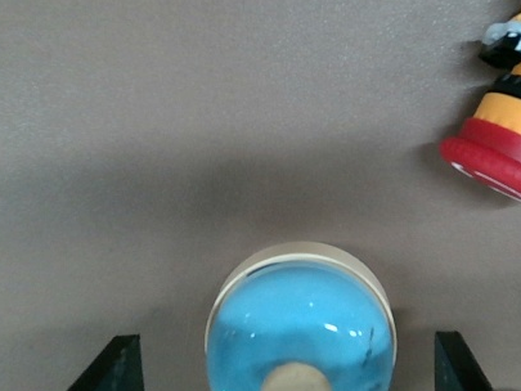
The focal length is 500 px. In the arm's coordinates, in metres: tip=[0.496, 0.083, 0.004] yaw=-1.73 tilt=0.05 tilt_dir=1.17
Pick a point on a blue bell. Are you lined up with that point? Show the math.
Blue bell: pixel (301, 364)
Where the gripper would land: (287, 342)
Error right in the picture ≈ 0.007 m
Error up in the picture ≈ 0.008 m, after correcting for the viewing angle (in raw pixels, the point is below the landing spot)
Picture right, in the arm's axes = (cos(yaw), sin(yaw)) = (cos(-1.73), sin(-1.73)) = (-0.159, -0.987)
Picture up, in the arm's axes = (-sin(yaw), cos(yaw)) = (0.987, -0.159)
Move = error right × picture right + error up × picture up = 0.007 × (-0.159, -0.987) + 0.008 × (0.987, -0.159) = (0.007, -0.008) m
Target = tip + move = (0.496, 0.083) + (0.007, -0.008) = (0.503, 0.075) m
Length of the move = √(0.007² + (-0.008)²) = 0.011 m
Lined up (within 0.02 m)? 0.011 < 0.02, so yes
